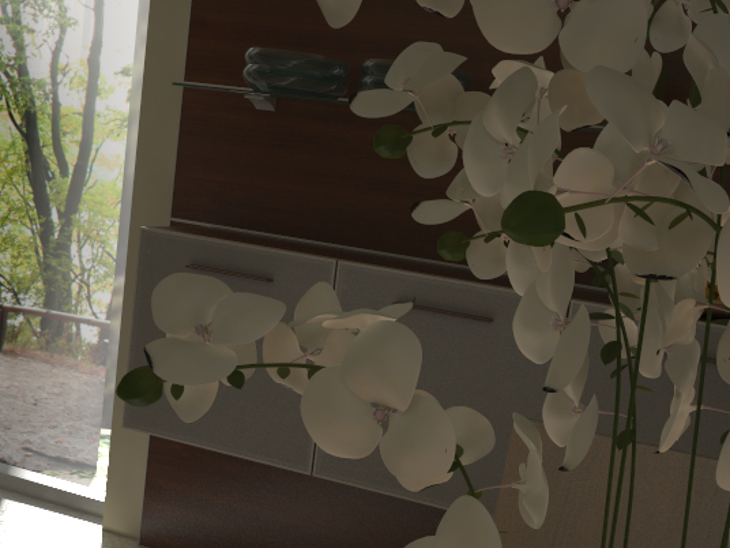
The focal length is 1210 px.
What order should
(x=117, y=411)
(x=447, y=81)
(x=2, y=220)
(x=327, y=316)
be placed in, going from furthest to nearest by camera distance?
1. (x=2, y=220)
2. (x=117, y=411)
3. (x=447, y=81)
4. (x=327, y=316)

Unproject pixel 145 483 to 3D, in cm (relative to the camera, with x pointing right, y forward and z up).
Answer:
(-69, 378, -66)

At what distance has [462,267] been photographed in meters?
3.29

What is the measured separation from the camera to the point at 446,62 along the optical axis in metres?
0.41

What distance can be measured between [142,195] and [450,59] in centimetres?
347

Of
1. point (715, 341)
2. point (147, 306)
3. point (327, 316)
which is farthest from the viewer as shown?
point (147, 306)

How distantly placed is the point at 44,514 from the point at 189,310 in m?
3.87

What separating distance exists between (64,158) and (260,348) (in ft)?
4.24

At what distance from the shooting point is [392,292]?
3.00 m

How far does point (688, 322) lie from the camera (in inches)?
13.6

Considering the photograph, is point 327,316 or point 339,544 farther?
point 339,544

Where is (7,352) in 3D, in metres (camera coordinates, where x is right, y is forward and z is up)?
(-1.24, 4.22, -0.27)

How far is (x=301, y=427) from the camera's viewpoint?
3.13 meters

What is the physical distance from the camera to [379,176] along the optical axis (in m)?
3.39

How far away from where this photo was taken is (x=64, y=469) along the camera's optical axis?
4130mm

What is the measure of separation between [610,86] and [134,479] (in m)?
3.74

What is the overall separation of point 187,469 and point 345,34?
54.7 inches

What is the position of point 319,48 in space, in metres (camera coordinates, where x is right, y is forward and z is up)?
(-0.13, 3.46, 0.63)

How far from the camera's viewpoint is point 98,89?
13.2 ft

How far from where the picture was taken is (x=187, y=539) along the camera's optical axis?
3722mm

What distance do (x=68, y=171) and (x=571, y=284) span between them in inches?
153

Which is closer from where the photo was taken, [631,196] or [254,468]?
[631,196]

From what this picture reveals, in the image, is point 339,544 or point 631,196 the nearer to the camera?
point 631,196
